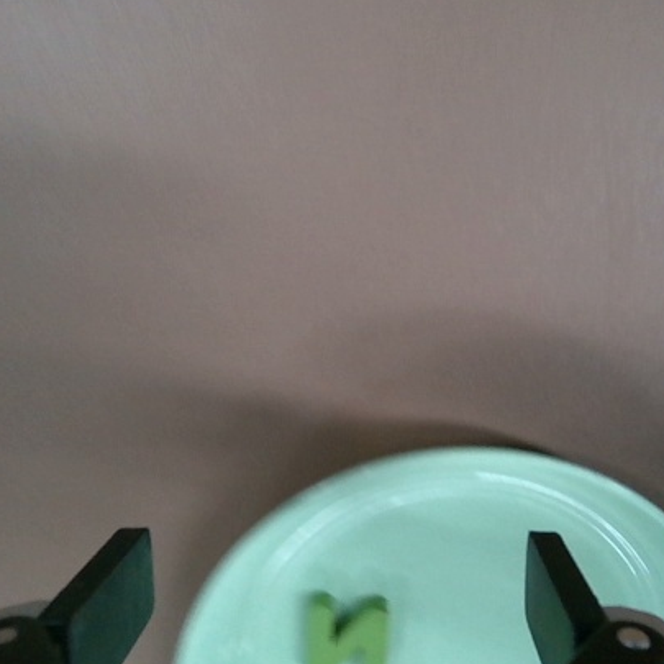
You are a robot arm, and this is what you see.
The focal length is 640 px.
How far must I translate sideways so my jaws align with the green letter? Use a full sentence.
The sideways correction needed to align the end effector with the green letter is 0.2 inches left.
Given the gripper's current pointing direction, how far ahead of the fingertips is the green letter? Use a full sentence.
The green letter lies ahead of the gripper tips, along the gripper axis, by 2.3 inches.
If the gripper moves 1 inch in the direction it points, is it still short of the green plate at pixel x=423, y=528, or not?
yes
For alignment with the green plate, would you move the gripper left or right? Use a full sentence.
In the photo, the green plate is found to the right of the gripper.
